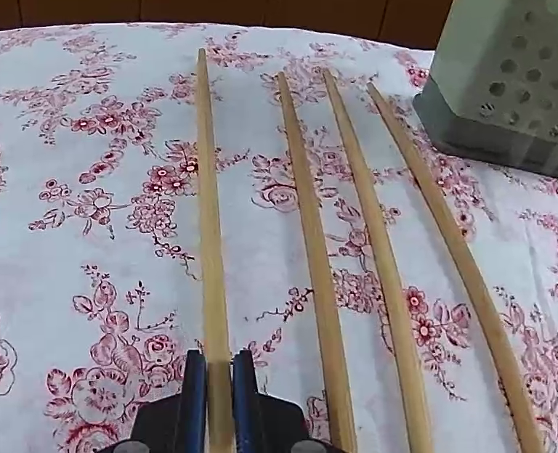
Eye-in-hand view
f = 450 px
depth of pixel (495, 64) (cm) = 19.4
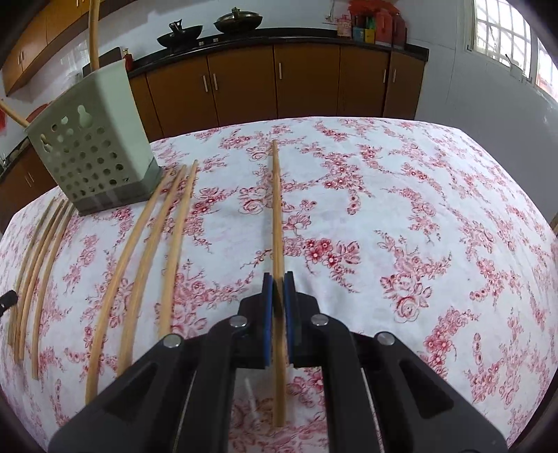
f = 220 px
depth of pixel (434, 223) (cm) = 15.6
